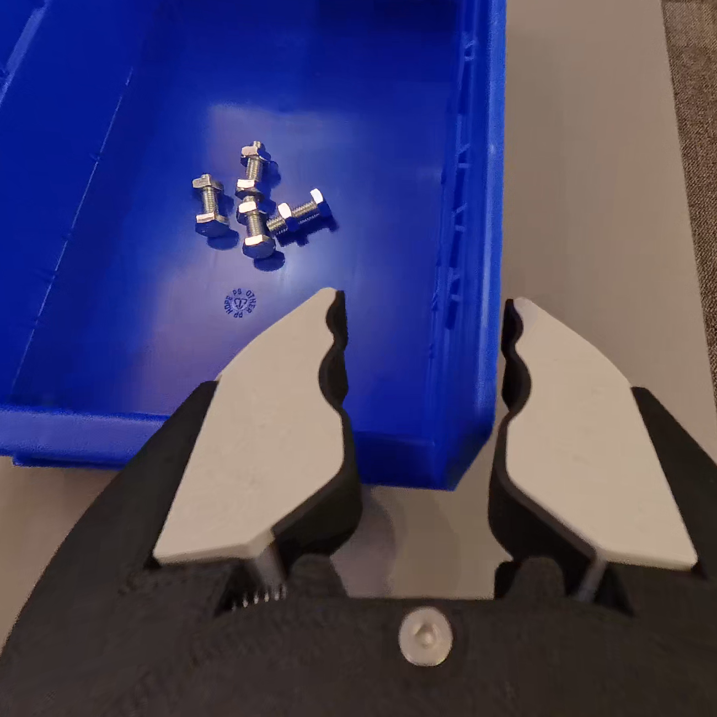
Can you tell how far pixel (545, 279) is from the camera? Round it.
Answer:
8 inches.
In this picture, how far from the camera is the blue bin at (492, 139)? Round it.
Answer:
4 inches.
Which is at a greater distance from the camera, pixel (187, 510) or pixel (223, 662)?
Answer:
Pixel (187, 510).
